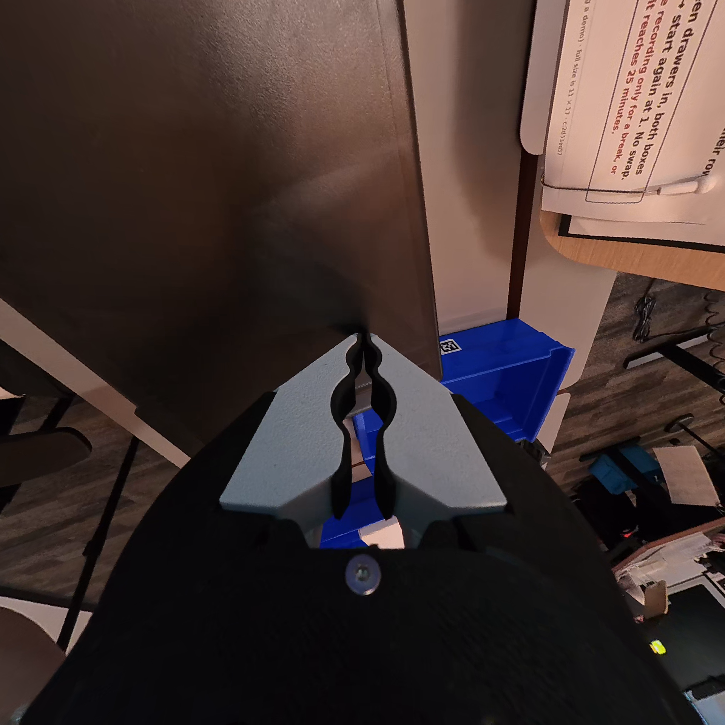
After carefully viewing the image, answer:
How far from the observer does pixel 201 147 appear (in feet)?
0.31

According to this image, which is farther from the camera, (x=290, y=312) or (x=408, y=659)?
(x=290, y=312)

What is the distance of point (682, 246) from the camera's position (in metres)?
0.22

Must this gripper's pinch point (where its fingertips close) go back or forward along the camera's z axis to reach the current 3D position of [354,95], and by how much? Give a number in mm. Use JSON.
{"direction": "back", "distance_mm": 58}

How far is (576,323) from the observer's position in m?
0.51

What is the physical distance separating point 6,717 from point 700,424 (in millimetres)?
4412

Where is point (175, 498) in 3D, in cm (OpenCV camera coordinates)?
(-4.0, 2.9, 6.5)

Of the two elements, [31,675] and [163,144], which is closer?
[163,144]

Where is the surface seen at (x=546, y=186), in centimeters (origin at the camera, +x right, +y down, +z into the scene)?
(14.5, -13.9, 23.9)

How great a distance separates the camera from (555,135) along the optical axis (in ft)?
0.69

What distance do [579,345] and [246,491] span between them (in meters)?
0.64

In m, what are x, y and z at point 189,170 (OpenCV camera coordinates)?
(-0.055, -0.061, 0.097)

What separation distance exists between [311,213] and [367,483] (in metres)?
0.66

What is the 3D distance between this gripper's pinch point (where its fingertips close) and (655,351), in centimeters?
252.3

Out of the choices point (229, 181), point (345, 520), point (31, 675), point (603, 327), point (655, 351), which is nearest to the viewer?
point (229, 181)

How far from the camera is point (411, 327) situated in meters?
0.16

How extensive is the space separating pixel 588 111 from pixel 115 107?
0.26 m

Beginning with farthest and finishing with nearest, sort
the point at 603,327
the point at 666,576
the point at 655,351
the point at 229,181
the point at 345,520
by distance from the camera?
the point at 666,576, the point at 655,351, the point at 603,327, the point at 345,520, the point at 229,181

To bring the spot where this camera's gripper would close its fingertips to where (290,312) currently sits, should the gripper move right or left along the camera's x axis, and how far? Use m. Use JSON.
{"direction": "left", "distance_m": 0.032}

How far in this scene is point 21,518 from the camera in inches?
62.38

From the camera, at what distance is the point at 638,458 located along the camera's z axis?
271.4 centimetres

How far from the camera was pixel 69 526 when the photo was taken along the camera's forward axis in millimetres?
1715

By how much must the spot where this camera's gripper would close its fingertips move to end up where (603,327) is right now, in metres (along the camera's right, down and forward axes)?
(1.324, -0.179, 1.515)

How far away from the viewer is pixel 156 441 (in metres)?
0.46

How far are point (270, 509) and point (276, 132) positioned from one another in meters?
0.11

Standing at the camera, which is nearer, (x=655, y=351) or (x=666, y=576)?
(x=655, y=351)

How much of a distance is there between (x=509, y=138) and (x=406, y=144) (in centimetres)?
28.6
